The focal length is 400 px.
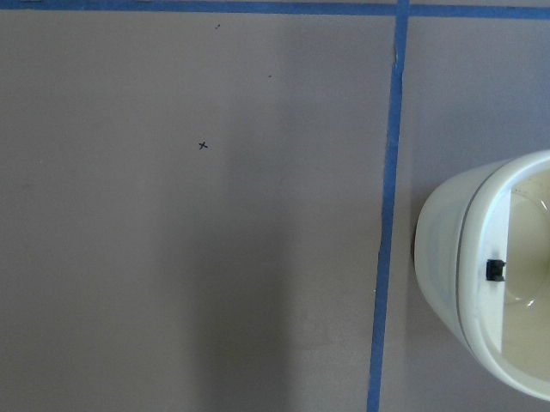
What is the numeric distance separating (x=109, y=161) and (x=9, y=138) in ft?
0.338

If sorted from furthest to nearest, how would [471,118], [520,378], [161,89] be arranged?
[161,89], [471,118], [520,378]

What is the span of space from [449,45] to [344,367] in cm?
29.6

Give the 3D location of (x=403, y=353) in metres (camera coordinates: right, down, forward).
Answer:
(0.112, 0.131, 0.349)

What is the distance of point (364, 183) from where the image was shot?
349mm

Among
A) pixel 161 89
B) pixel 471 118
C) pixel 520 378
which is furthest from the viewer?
pixel 161 89

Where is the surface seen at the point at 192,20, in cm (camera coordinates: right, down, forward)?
(-7.5, -16.7, 35.9)

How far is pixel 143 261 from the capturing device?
36.8 centimetres

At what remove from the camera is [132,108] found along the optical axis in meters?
0.365

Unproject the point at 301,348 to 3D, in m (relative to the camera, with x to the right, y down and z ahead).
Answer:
(0.022, 0.129, 0.357)

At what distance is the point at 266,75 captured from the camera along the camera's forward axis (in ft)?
1.161

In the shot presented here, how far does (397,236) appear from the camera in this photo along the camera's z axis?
34.7 cm

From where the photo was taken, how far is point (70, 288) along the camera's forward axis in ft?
1.229

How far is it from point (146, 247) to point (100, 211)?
55 millimetres

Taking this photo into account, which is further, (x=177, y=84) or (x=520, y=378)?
(x=177, y=84)

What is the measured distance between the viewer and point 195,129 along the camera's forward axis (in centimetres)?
36.1

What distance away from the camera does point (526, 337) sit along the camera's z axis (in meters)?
0.308

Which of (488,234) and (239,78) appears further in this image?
(239,78)

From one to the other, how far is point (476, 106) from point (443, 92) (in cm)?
3.0

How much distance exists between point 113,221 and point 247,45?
0.203 m

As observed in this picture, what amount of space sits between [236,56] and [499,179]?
24.3 centimetres

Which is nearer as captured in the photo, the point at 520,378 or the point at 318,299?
the point at 520,378

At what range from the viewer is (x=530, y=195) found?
334 millimetres
